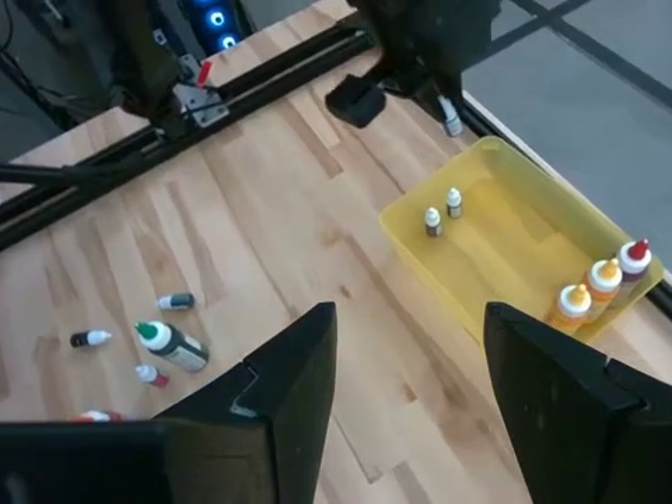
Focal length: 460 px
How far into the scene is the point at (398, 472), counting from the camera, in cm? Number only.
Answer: 45.6
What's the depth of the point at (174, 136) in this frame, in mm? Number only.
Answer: 738
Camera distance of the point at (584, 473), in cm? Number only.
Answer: 6.8
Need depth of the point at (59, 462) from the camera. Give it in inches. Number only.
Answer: 1.5
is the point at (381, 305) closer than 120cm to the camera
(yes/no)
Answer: Yes.
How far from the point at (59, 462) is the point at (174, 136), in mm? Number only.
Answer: 763
